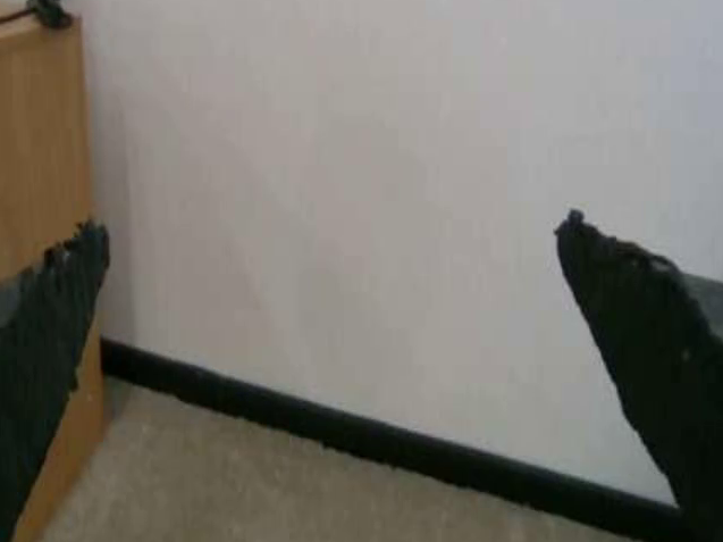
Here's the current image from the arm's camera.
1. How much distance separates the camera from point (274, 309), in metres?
~0.756 metres
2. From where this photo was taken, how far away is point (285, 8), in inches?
~24.2 inches
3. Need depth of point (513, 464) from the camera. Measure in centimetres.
~77.3 centimetres
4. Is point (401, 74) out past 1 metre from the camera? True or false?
false
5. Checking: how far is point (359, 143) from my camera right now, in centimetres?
~65.7 centimetres
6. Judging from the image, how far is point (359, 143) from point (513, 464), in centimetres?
~38.7 centimetres
